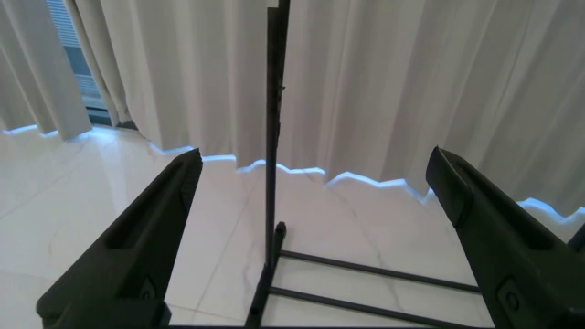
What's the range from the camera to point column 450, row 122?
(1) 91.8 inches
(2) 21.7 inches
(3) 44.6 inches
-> 3
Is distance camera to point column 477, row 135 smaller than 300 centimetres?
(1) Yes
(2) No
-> 1
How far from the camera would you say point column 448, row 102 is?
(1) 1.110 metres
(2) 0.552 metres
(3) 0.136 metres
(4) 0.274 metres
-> 1
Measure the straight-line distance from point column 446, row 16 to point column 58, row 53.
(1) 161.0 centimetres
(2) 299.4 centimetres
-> 1
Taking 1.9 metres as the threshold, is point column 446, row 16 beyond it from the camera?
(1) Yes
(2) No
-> 2
